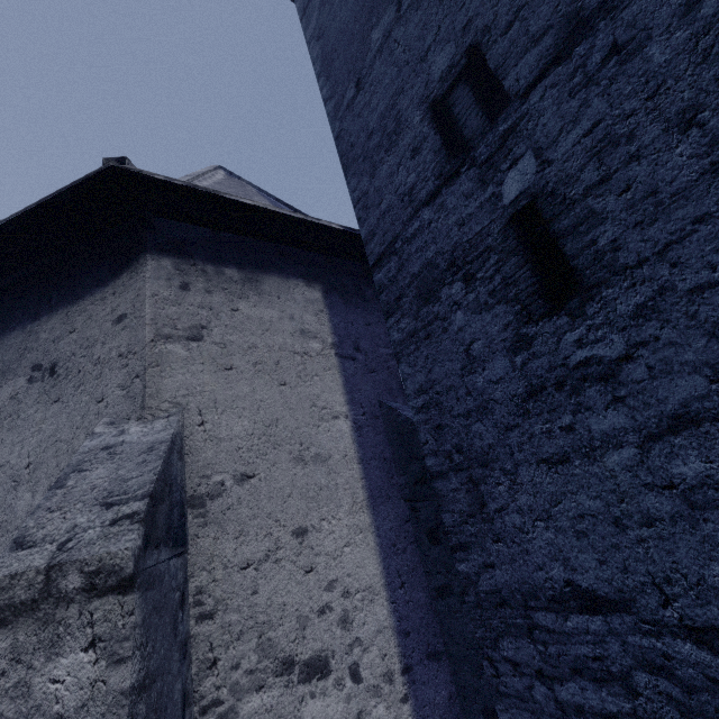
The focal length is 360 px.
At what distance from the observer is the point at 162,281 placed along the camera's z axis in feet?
12.0

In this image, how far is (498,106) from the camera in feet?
9.48

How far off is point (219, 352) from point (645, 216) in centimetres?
352

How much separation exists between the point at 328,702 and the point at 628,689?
2.13 m

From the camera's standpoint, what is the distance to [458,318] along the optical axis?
10.3ft

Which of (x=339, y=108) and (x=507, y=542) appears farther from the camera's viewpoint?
(x=339, y=108)

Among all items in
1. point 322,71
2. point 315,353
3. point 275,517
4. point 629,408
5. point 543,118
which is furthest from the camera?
point 322,71

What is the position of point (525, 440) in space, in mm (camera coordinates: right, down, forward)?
(1196, 588, 2596)

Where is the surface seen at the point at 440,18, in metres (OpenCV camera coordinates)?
(0.78, -3.28, 3.46)

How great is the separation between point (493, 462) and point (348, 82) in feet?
16.8

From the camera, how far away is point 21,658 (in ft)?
5.57

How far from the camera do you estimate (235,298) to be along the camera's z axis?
4.02 metres

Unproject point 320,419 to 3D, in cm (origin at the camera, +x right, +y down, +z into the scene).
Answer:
(-42, 66, 393)

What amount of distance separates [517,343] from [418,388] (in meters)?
1.11

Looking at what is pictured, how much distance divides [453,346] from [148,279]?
9.98ft

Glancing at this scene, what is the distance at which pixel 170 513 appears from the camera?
2498 mm

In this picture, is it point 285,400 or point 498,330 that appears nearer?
point 498,330

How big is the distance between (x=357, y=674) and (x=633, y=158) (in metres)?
4.28

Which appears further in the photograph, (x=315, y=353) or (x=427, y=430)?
(x=315, y=353)

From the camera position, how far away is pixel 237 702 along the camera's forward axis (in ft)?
8.45

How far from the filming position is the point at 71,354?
11.8ft

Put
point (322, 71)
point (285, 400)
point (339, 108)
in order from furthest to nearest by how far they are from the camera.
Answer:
point (322, 71) → point (339, 108) → point (285, 400)

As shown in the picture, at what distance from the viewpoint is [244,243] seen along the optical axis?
14.5 feet
